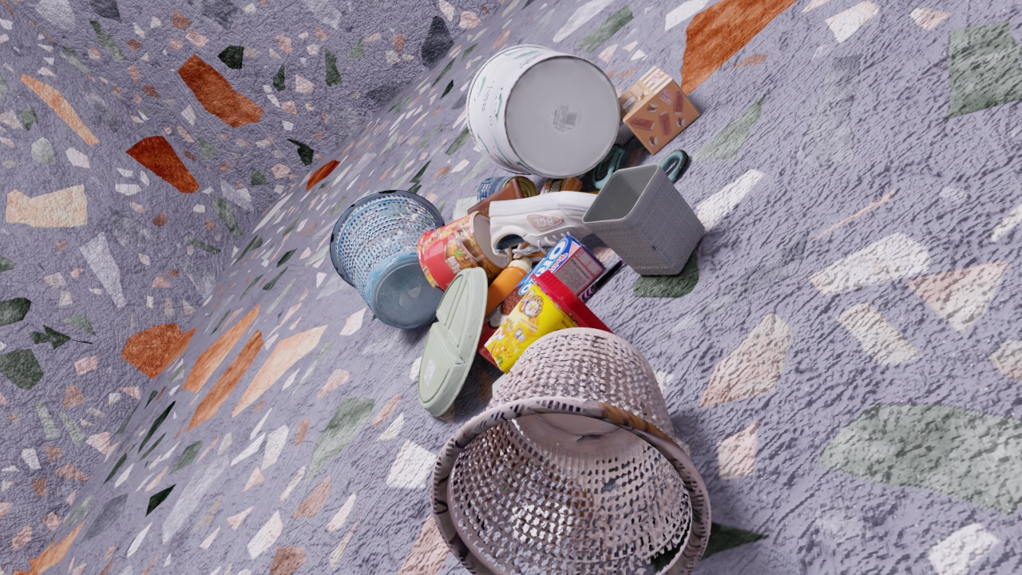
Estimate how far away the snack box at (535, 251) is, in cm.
119.4
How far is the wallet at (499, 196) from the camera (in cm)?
127.2
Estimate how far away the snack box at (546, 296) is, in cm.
103.2
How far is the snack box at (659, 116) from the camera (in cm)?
114.7
